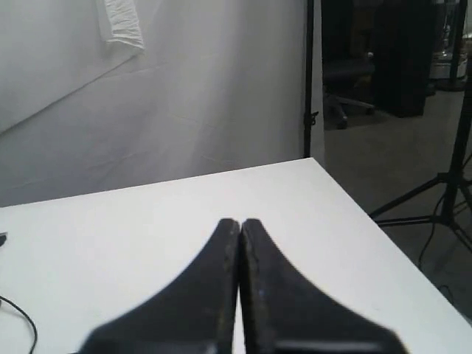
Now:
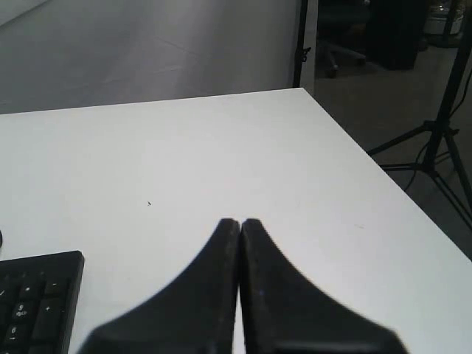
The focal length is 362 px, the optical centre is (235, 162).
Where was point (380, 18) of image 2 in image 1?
[385, 69]
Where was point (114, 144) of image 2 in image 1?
[137, 230]
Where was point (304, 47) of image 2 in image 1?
[312, 112]
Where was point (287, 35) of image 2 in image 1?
[294, 103]
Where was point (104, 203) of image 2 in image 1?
[129, 295]
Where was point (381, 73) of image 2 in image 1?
[391, 121]
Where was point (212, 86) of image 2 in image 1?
[225, 153]
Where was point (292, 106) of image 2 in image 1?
[302, 180]
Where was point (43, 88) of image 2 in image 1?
[69, 167]
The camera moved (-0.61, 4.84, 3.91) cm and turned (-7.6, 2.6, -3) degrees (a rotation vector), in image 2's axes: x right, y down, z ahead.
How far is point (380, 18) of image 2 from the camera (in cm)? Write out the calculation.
Match in image 1: (385, 69)
Lens distortion: small
With the camera's turn undone = (385, 69) rotated by (7.6, -2.6, 3) degrees = (378, 26)
Disparity in y = 26 - 18 = 8 px, too small to triangulate
Depth by eye ~ 292.7 cm
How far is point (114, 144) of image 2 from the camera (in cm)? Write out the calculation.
Match in image 1: (137, 230)
Lens distortion: small
With the camera's turn undone = (137, 230) rotated by (7.6, -2.6, 3) degrees = (119, 176)
Disparity in y = 176 - 144 = 32 px
Pixels from centre = 176 - 162 = 14 px
Depth = (focal length * move down - pixels from centre * move ahead) / disparity = (362 * 4.84 - 14 * 3.91) / 32 = (1752.08 - 54.74) / 32 = 1697.34 / 32 = 53.0 cm
